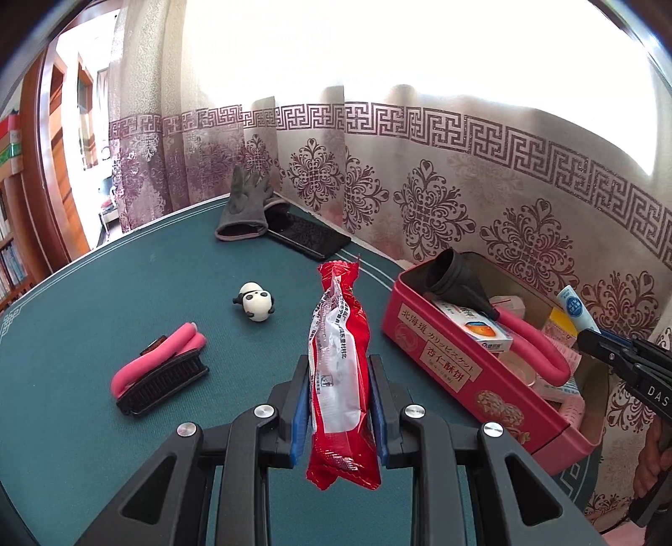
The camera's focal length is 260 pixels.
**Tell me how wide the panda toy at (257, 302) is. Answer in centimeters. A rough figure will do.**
about 3cm

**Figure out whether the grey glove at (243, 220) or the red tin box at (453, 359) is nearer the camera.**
the red tin box

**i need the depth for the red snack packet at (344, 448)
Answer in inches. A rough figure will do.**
about 3in

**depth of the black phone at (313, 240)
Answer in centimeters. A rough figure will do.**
about 38cm

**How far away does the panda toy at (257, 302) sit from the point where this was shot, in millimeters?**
about 258mm

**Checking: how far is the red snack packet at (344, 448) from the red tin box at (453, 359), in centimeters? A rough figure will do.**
about 14cm

